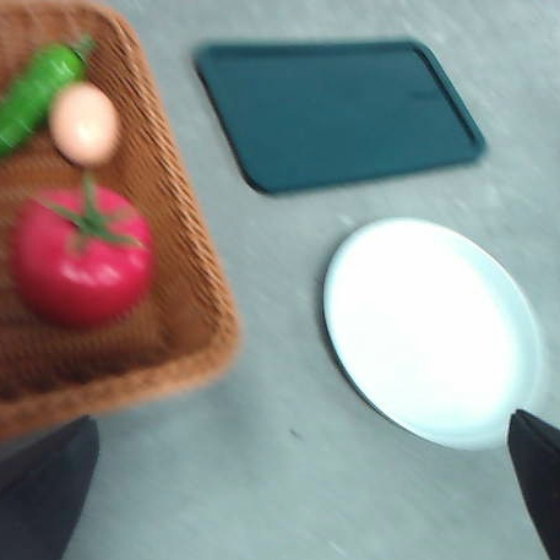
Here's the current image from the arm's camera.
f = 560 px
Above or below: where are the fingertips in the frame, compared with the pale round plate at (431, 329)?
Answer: below
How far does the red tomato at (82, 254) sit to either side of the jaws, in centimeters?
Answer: left by 12.2 cm
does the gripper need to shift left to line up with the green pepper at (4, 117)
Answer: yep
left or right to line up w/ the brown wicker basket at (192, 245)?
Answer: left
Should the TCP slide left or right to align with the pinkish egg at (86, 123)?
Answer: left
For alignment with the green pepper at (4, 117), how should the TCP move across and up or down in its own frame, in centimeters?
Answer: left by 20.1 cm, up by 5.2 cm
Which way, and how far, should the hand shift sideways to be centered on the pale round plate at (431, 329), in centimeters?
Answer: right by 10.1 cm
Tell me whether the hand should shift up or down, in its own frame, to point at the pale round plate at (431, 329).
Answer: down
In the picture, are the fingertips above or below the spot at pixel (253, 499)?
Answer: above
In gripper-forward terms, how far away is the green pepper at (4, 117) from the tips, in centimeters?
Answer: about 28.5 cm
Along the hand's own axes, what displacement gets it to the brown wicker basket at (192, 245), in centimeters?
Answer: left by 7.1 cm, down by 2.2 cm, forward by 23.1 cm
